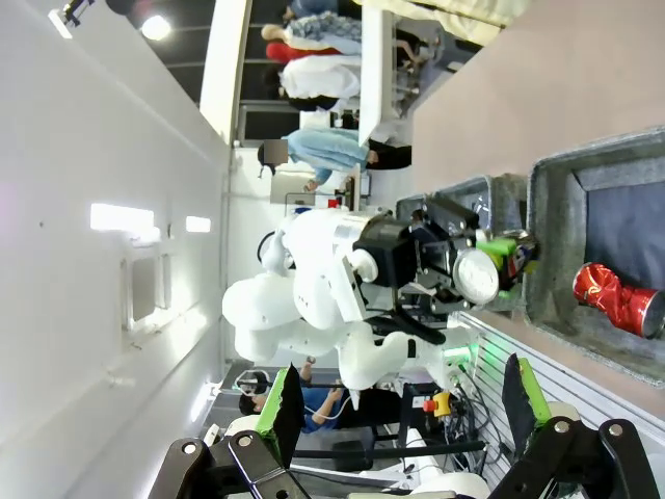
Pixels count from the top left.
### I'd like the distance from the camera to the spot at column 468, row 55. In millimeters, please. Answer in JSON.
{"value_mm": 2047}

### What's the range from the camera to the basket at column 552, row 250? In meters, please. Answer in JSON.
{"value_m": 0.457}

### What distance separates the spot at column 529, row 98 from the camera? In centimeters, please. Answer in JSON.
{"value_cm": 54.1}

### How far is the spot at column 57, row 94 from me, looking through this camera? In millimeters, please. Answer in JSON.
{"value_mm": 1633}

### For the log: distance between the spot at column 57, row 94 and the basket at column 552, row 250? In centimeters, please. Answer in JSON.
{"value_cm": 239.4}

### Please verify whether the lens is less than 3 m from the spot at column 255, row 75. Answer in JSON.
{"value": false}

